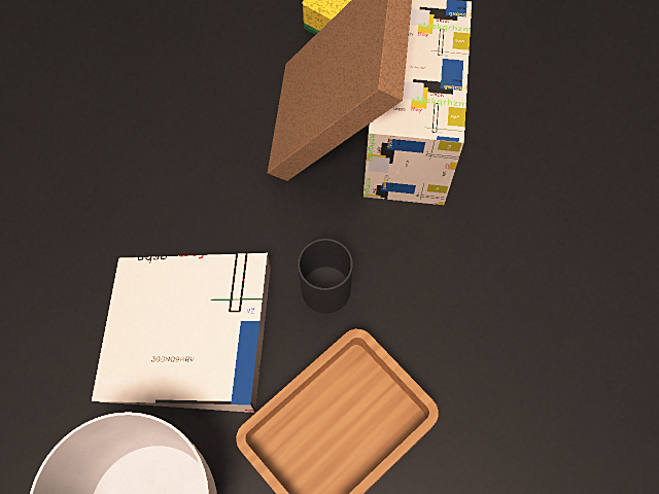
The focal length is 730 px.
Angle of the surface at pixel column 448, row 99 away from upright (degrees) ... 90 deg
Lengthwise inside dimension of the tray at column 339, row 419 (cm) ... 9.2 cm
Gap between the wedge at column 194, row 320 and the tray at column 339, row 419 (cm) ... 0.5 cm
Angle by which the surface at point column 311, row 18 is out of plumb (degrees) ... 0 deg
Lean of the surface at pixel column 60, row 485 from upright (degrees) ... 4 deg
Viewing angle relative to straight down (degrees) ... 22 deg
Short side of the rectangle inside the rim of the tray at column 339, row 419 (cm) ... 6.4 cm
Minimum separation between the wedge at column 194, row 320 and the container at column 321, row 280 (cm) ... 2.2 cm
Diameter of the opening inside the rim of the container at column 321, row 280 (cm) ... 3.1 cm
